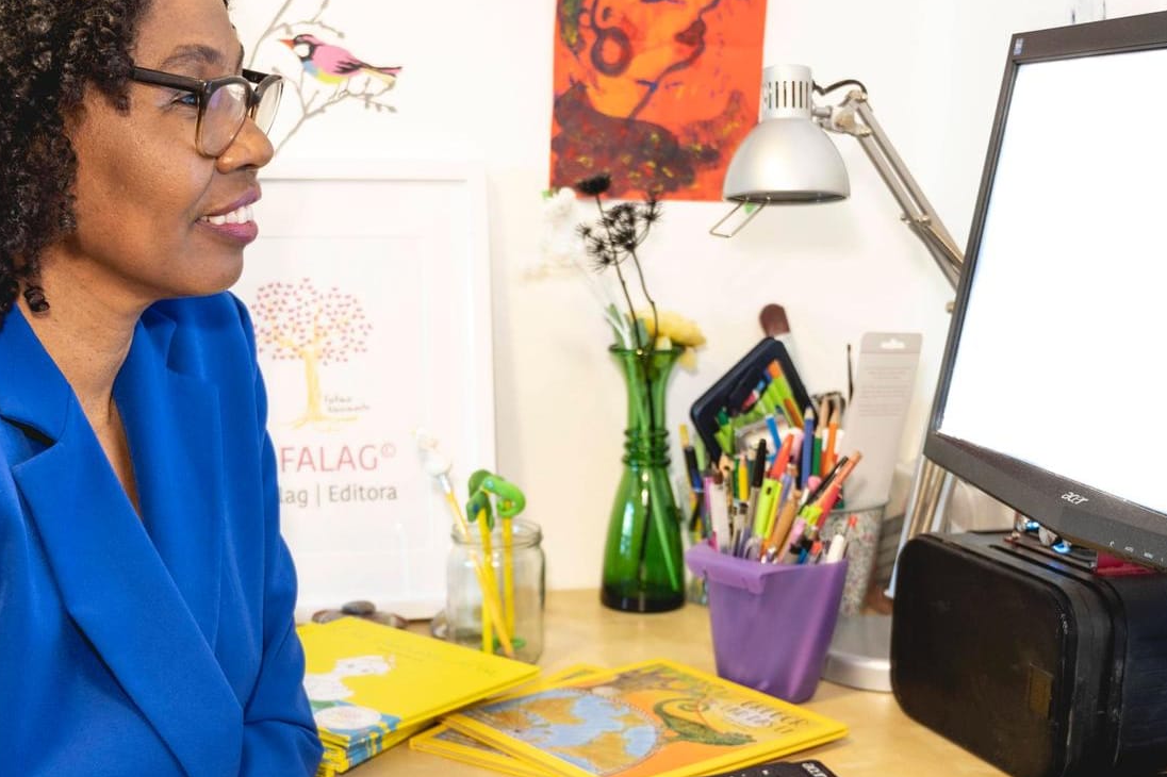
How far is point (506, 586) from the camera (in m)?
1.351
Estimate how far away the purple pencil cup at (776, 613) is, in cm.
124.9
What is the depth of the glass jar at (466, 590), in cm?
135.7
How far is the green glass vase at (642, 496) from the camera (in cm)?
152.7
